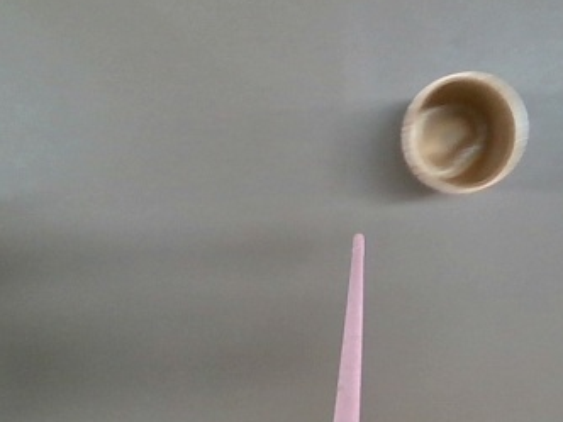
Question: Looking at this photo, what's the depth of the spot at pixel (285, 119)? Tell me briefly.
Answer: The spot at pixel (285, 119) sits 58.0 centimeters from the camera.

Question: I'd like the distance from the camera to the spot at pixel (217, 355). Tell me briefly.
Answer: Measured from the camera, the spot at pixel (217, 355) is 61.0 centimeters away.

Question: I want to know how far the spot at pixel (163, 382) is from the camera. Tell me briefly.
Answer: From where the picture was taken, the spot at pixel (163, 382) is about 62.1 centimeters away.

